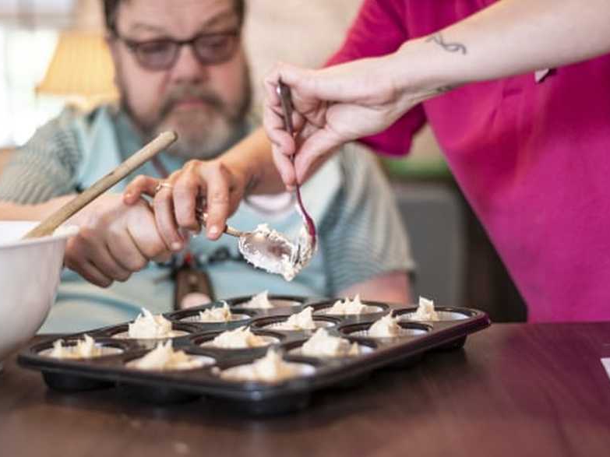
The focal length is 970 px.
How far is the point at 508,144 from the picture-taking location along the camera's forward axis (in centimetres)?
133

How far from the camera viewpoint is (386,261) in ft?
6.53

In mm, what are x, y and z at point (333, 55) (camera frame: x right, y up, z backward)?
(45, 268, -1501)

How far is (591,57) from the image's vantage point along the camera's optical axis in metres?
0.90

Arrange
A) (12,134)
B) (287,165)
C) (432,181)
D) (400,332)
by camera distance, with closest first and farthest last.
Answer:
(400,332), (287,165), (432,181), (12,134)

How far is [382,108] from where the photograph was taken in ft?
3.32

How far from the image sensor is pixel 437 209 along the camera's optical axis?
10.1 ft

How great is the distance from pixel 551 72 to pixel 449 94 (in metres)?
0.19

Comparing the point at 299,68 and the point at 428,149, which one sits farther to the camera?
the point at 428,149

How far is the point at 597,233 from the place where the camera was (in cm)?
122

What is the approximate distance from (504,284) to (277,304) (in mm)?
2723

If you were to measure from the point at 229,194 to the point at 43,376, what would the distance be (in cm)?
41

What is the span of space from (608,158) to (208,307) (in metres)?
0.53

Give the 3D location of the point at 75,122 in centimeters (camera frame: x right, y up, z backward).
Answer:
(-47, 22, -196)

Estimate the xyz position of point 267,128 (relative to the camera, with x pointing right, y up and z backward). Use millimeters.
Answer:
(-42, 112, -1083)

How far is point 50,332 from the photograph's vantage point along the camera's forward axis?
1706mm

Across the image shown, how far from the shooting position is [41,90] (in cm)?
277

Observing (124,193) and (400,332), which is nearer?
(400,332)

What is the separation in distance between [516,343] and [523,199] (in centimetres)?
37

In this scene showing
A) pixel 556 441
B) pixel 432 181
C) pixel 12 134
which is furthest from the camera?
pixel 12 134

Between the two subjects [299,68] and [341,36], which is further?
[341,36]

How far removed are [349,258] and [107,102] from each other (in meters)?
0.65

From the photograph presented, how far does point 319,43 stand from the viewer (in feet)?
13.5
